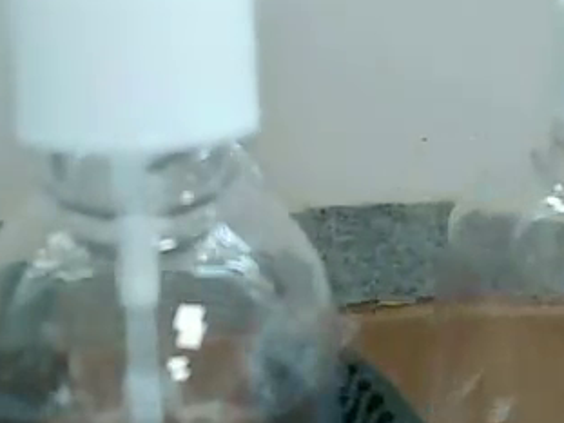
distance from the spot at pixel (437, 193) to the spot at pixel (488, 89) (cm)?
3.9 centimeters
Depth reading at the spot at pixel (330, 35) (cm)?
24.8 centimeters
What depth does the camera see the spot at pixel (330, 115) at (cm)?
26.4 centimeters
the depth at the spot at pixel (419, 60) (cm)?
25.6 centimeters
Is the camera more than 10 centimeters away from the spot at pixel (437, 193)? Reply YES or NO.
YES
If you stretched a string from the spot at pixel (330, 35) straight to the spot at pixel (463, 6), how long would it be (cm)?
3.9 centimeters
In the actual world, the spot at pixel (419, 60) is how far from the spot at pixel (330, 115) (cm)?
3.2 centimeters
